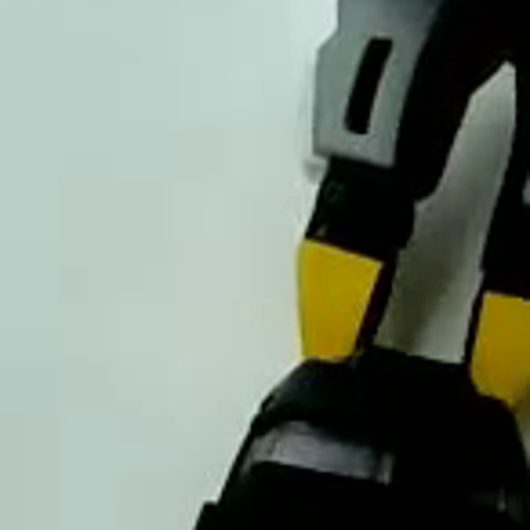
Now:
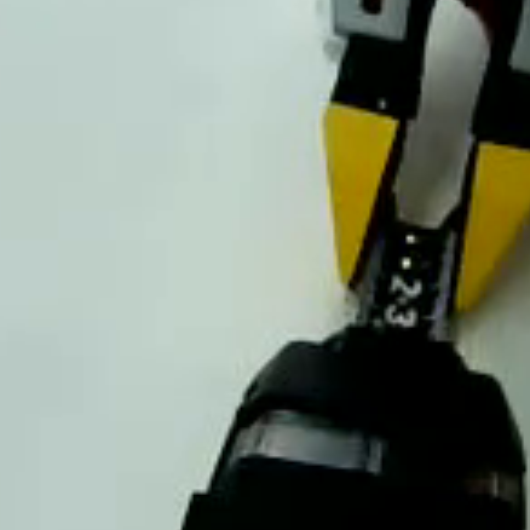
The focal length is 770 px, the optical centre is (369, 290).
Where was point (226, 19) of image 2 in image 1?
[238, 41]
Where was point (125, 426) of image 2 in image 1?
[130, 440]
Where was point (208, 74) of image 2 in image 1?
[219, 95]
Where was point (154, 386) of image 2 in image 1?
[160, 402]
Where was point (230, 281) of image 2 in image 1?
[237, 299]
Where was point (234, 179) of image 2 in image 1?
[243, 199]
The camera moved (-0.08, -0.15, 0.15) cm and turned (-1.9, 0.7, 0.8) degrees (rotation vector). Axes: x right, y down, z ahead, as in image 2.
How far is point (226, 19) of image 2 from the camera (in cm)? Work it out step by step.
In image 1: (238, 41)
Lens distortion: too large to triangulate
Depth ≈ 31.4 cm
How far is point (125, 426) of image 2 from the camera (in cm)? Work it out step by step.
In image 1: (130, 440)
Lens distortion: too large to triangulate
Depth ≈ 18.9 cm
